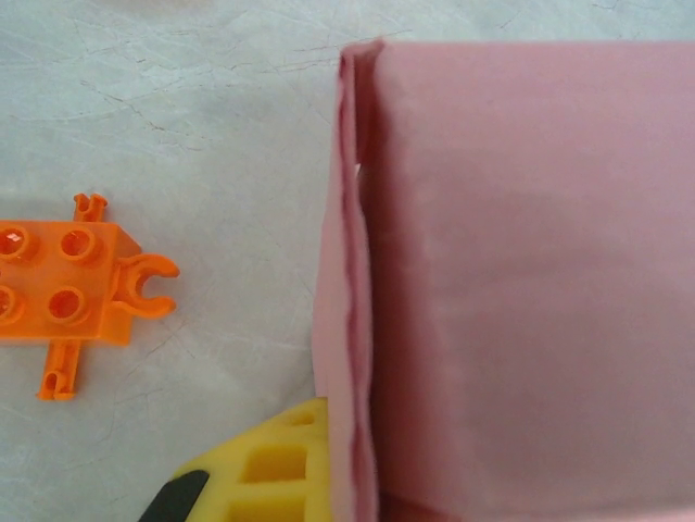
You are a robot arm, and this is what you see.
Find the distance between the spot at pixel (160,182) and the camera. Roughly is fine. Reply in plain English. The camera is separated from the spot at pixel (160,182) by 14 centimetres.
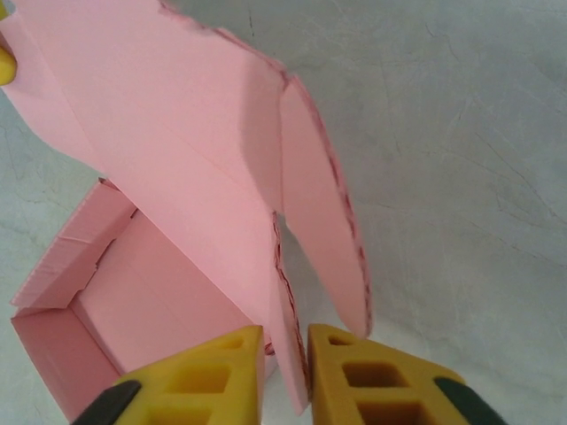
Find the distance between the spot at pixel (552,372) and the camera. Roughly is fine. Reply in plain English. The camera is separated from the spot at pixel (552,372) by 16 centimetres.
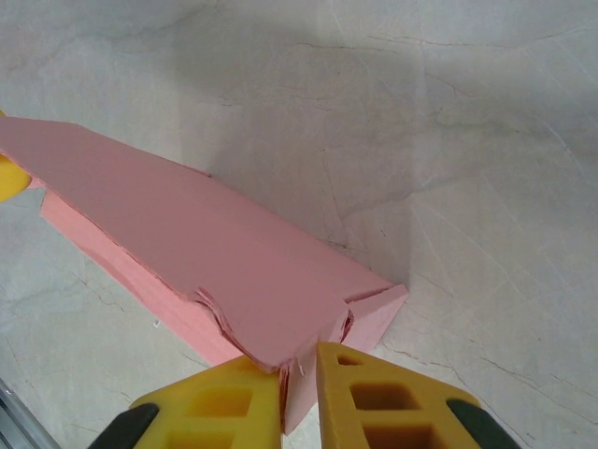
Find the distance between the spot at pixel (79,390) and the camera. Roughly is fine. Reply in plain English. The camera is separated from the spot at pixel (79,390) by 32 centimetres.
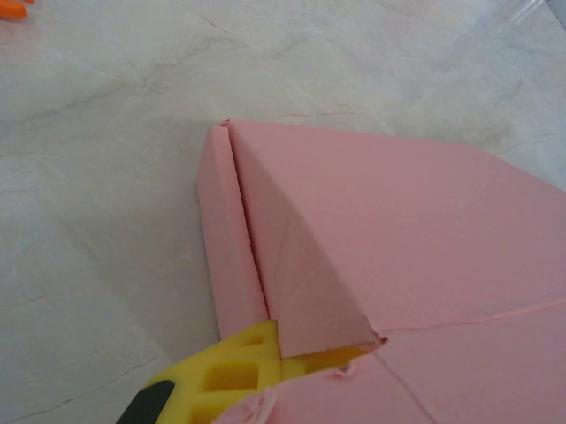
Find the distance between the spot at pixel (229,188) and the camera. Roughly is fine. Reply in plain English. The camera is separated from the spot at pixel (229,188) by 12 centimetres.
